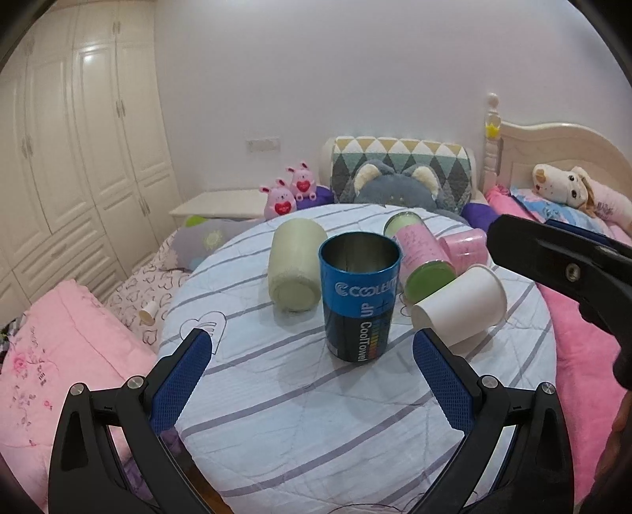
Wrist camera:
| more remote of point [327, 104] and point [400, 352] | point [327, 104] |
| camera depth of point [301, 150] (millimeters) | 1328 |
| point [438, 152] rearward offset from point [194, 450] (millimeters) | 794 |
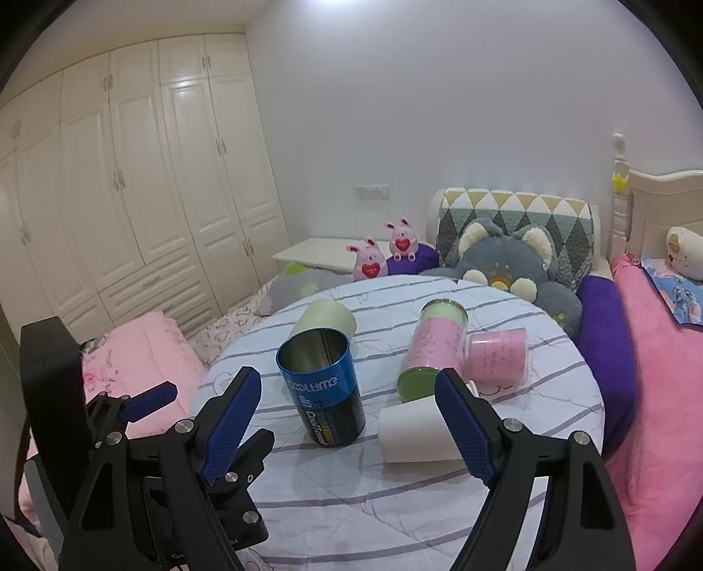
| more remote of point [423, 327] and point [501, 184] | point [501, 184] |
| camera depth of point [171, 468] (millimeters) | 53 |
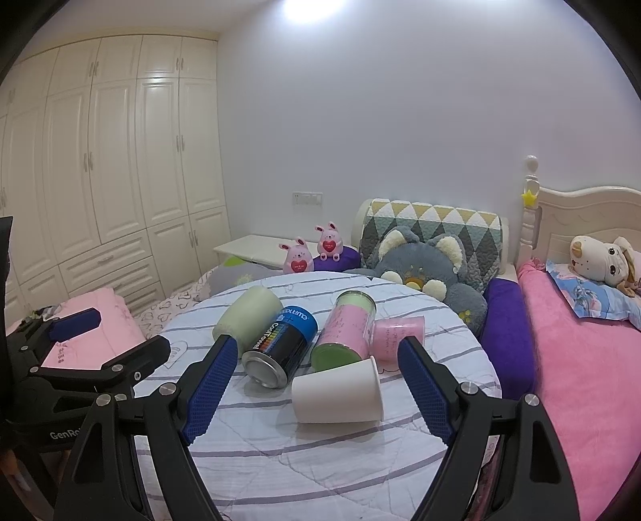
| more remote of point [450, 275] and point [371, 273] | point [371, 273] |
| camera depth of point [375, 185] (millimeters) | 1262 |
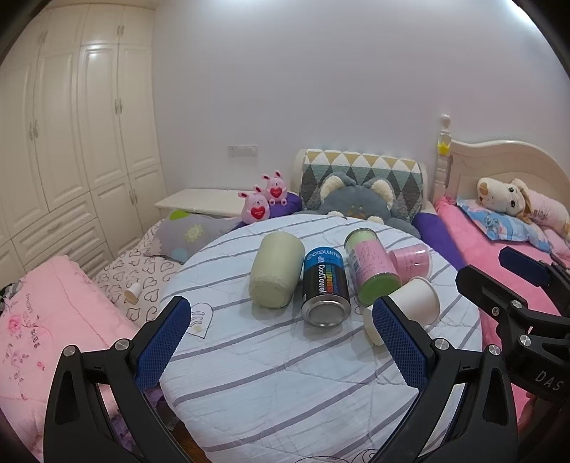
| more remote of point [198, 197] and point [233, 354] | point [198, 197] |
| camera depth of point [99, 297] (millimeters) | 598 |
